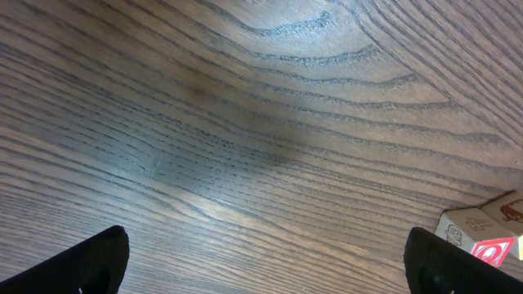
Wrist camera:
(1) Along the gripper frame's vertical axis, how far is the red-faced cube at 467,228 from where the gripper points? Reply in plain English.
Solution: For the arm to point straight at the red-faced cube at 467,228, its up/down shift in gripper coordinates is 5.9 cm down.
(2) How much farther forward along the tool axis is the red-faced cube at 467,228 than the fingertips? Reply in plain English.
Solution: Only counting the approach direction, the red-faced cube at 467,228 is forward of the fingertip plane by 6.9 cm.
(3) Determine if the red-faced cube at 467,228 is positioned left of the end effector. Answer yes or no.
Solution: No.
